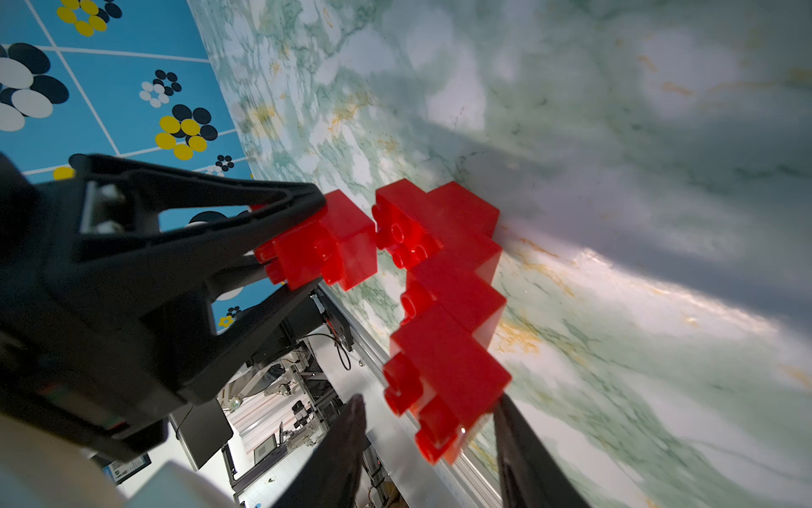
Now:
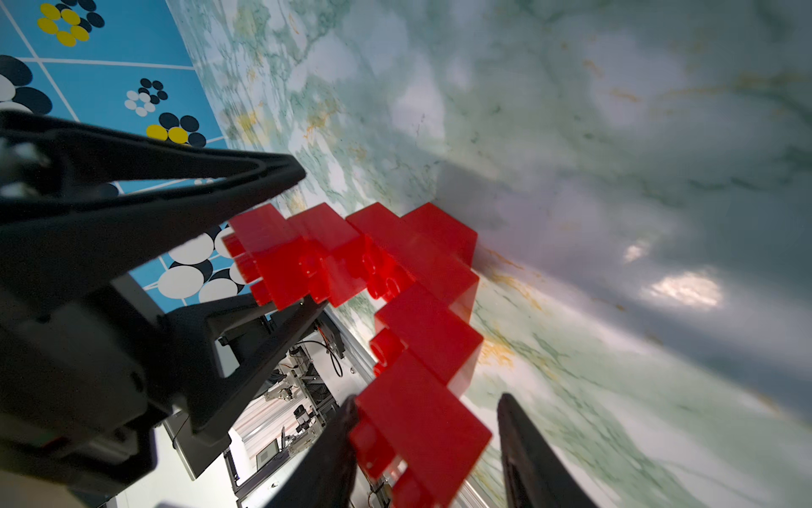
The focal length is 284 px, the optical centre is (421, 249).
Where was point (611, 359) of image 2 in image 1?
[644, 342]
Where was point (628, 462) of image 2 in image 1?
[654, 443]
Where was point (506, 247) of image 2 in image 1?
[542, 235]
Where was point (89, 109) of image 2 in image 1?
[105, 100]
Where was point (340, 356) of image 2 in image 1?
[349, 349]
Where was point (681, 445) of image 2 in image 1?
[710, 423]
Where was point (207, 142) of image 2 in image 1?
[219, 135]
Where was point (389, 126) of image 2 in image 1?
[425, 118]
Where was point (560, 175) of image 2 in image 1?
[604, 165]
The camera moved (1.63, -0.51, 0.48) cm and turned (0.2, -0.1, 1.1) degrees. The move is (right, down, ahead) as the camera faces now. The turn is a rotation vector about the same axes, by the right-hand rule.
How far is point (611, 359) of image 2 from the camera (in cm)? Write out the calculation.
In image 1: (644, 342)
Lens distortion: small
Corrected for the turn = (644, 342) rotated by (-0.2, 0.1, -1.1) degrees = (647, 339)
Disparity in x = 647 - 611 = 36 px
Pixels from centre = 647 - 421 = 226 px
Depth = (focal length * move right - pixels from centre * move ahead) / disparity = (284 * 1.63 - 226 * 0.48) / 36 = (462.92 - 108.48) / 36 = 354.44 / 36 = 9.8 cm
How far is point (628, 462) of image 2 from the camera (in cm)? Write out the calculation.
In image 1: (654, 443)
Lens distortion: small, but non-square pixels can throw off triangulation
Depth by eye: about 11.3 cm
